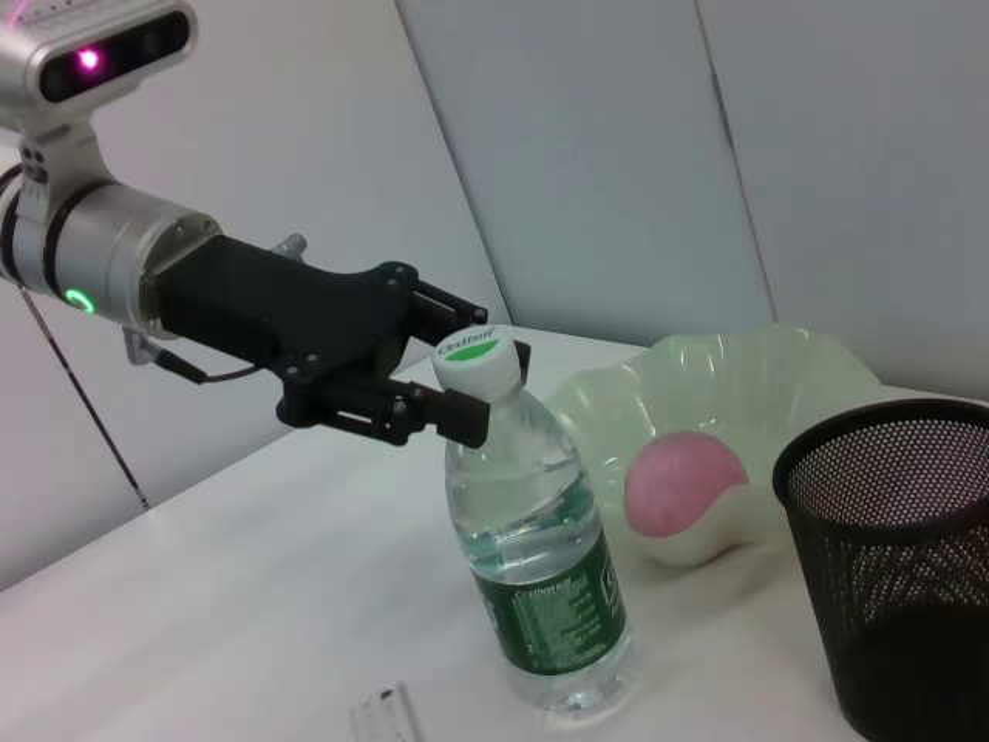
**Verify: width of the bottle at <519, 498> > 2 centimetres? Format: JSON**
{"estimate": true}

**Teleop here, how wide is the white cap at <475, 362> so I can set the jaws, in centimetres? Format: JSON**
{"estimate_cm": 3.2}

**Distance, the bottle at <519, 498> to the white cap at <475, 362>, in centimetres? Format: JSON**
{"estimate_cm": 5.9}

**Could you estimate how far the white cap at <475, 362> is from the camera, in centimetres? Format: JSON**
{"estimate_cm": 35.7}

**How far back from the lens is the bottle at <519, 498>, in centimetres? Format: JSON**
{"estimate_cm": 37.2}

